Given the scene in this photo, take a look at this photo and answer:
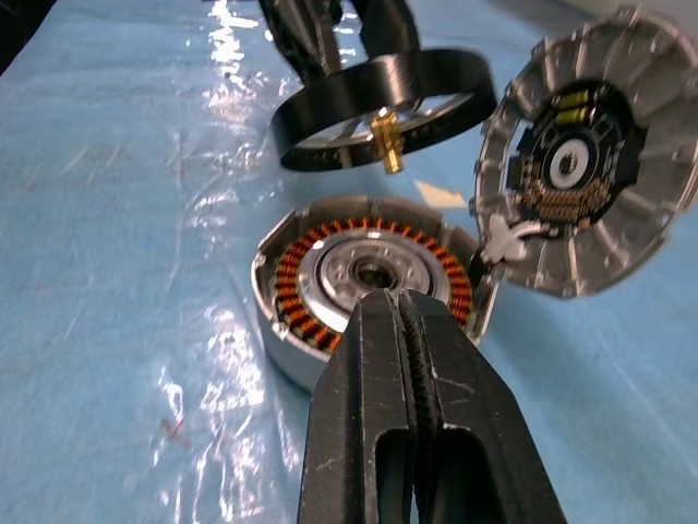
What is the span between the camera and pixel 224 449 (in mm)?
151

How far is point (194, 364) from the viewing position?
0.173 meters

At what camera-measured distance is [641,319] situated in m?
0.209

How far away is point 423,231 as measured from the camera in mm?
197

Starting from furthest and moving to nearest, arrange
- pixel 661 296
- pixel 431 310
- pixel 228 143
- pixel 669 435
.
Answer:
pixel 228 143
pixel 661 296
pixel 669 435
pixel 431 310

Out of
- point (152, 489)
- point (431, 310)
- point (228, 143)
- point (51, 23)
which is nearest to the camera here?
point (431, 310)

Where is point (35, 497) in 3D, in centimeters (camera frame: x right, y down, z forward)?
(-9.8, 7.4, 13.6)

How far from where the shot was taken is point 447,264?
0.181 metres

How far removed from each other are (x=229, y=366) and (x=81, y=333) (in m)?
0.066

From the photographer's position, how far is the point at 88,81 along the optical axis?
0.337m

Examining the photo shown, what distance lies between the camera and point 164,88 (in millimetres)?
336

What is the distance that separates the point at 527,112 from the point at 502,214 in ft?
0.127

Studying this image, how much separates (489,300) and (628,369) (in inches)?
3.20

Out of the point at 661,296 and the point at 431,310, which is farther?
the point at 661,296

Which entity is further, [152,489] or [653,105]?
[152,489]

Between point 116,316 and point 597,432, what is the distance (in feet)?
0.666

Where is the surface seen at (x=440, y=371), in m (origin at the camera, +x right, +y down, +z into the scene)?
(0.015, 0.017, 0.067)

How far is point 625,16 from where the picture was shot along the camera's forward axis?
0.408 feet

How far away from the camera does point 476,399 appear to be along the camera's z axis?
0.064 m

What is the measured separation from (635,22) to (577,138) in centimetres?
3.5

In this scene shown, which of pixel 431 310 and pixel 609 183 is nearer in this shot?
pixel 431 310

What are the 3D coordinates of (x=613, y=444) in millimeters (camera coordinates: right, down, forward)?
(102, 68, 163)

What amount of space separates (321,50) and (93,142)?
201 mm
